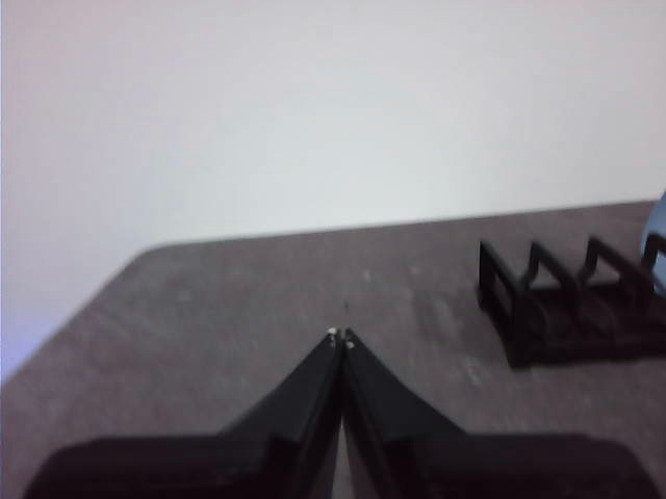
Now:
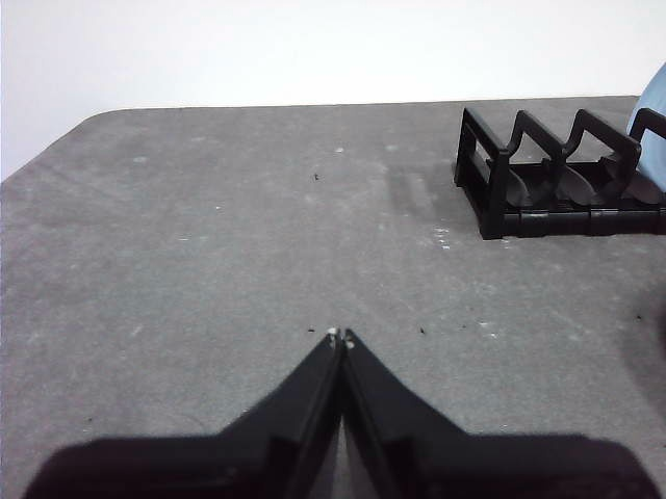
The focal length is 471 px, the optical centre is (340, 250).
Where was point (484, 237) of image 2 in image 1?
[512, 367]
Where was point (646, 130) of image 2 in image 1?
[659, 253]
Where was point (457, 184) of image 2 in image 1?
[482, 309]
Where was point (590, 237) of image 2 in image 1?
[617, 364]
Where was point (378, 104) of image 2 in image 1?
[401, 225]
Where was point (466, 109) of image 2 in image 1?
[482, 242]
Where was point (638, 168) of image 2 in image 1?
[657, 291]
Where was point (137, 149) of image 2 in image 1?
[182, 284]
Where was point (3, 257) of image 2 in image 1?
[62, 406]
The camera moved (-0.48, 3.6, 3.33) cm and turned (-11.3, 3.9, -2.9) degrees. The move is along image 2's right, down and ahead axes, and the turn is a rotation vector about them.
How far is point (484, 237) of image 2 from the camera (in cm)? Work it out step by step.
Match in image 1: (512, 367)
Lens distortion: small
With the camera's turn undone = (512, 367) rotated by (11.3, -3.9, 2.9) degrees = (468, 278)
Disparity in y = 278 - 237 = 41 px
Pixels from centre = 278 - 250 = 28 px
Depth = (focal length * move down - pixels from centre * move ahead) / disparity = (471 * 3.6 - 28 * 3.33) / 41 = (1695.6 - 93.24) / 41 = 1602.36 / 41 = 39.1 cm
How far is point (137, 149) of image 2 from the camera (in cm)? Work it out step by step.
Match in image 1: (182, 284)
Lens distortion: small
With the camera's turn undone = (182, 284) rotated by (11.3, -3.9, 2.9) degrees = (145, 181)
Disparity in y = 181 - 149 = 32 px
Pixels from centre = 181 - 250 = -69 px
Depth = (focal length * move down - pixels from centre * move ahead) / disparity = (471 * 3.6 - (-69) * 3.33) / 32 = (1695.6 - (-229.77)) / 32 = 1925.37 / 32 = 60.2 cm
